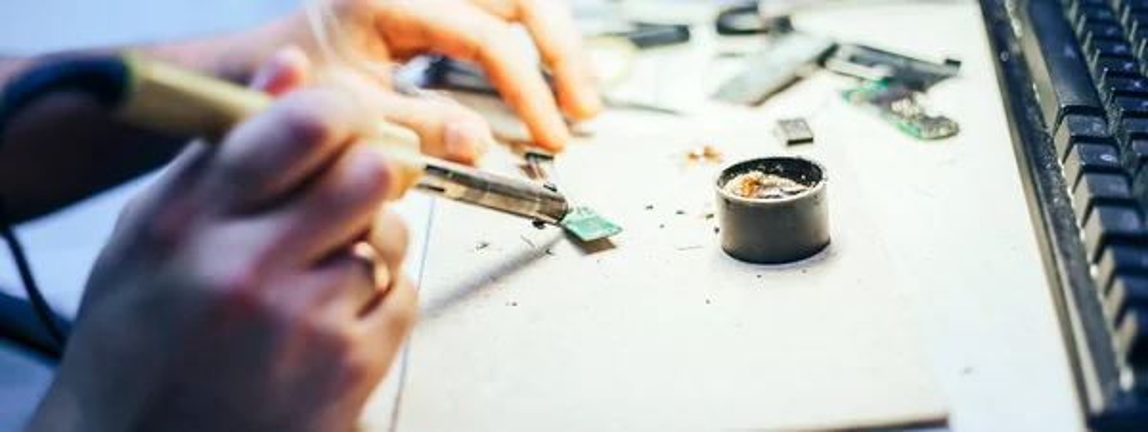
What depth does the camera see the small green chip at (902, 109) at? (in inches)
~26.0 inches.

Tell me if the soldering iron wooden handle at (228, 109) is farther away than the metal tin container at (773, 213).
No.

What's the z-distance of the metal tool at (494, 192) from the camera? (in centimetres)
~54.4 centimetres.

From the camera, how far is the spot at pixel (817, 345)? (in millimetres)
~485 millimetres.

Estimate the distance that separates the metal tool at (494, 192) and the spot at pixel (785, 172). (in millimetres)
~118 millimetres.

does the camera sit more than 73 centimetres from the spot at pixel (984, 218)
No.

